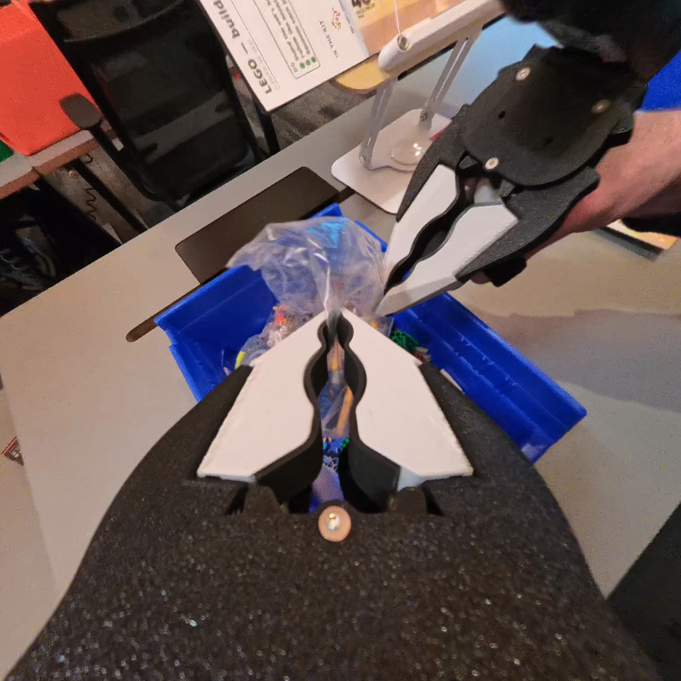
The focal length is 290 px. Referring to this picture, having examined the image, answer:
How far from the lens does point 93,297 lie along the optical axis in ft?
1.351

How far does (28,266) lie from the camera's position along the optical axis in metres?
1.307

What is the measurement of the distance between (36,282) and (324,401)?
74.51 inches

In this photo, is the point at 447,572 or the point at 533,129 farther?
the point at 533,129

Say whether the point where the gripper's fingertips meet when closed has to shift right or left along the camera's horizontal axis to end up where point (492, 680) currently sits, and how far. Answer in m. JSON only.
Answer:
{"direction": "right", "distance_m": 0.019}

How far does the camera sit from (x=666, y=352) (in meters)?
0.301

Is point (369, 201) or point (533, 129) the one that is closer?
point (533, 129)

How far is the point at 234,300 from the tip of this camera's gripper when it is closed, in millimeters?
185

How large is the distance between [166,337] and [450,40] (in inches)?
18.77

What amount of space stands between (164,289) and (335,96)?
104.20 inches

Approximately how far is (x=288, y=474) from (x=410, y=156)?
1.703 ft

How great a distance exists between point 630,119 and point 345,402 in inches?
7.14

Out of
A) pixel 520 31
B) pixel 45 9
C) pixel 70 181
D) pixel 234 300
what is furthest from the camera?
pixel 70 181

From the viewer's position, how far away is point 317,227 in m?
0.143

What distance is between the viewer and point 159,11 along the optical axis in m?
0.793

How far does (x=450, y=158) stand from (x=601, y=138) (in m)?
0.068

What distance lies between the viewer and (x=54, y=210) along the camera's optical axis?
148.1 centimetres

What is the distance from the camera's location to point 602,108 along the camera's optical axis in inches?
4.91

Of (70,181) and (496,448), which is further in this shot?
(70,181)

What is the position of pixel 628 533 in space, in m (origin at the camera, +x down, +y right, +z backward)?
(0.164, 0.245, -0.243)

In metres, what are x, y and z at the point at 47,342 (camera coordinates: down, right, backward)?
(0.002, -0.396, -0.386)

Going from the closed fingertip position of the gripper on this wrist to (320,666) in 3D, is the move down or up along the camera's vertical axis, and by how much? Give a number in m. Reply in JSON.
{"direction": "down", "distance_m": 0.058}

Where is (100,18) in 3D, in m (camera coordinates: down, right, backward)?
(-0.821, -0.612, -0.730)

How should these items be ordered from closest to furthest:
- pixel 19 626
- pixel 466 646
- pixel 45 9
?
pixel 466 646, pixel 19 626, pixel 45 9

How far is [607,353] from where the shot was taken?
12.09 inches

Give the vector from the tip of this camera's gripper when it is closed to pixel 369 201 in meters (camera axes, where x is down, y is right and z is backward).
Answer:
(-0.197, 0.044, -0.284)

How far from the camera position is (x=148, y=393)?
34.2 cm
